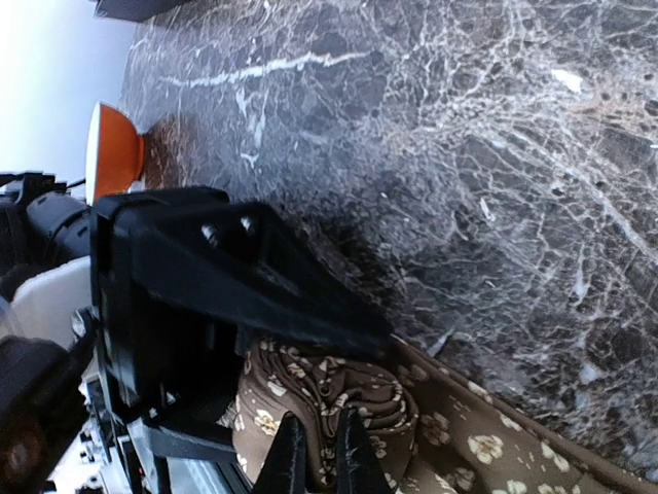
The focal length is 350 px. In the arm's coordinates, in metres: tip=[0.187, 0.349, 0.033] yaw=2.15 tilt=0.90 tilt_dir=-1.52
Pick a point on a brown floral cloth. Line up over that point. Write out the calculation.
Brown floral cloth: at (444, 437)
Spot straight below the gripper: (320, 426)
Gap right in the picture ≈ 0.029 m
Gap up in the picture ≈ -0.003 m
Picture right, in the arm's axes = (cos(yaw), sin(yaw)) = (cos(2.15), sin(2.15)) = (-0.547, 0.837)
Picture up, in the arm's axes = (-sin(yaw), cos(yaw)) = (-0.837, -0.547)
Move = gap right · picture right + gap up · picture up = 0.029 · (-0.547, 0.837) + (-0.003) · (-0.837, -0.547) = (-0.013, 0.026) m
Goal = tip + move = (0.187, 0.349) + (-0.013, 0.026) = (0.174, 0.375) m
Distance to move = √((-0.013)² + 0.026²) = 0.029 m
Lined up before moving (within 0.02 m)? 0.029 ≥ 0.02, so no
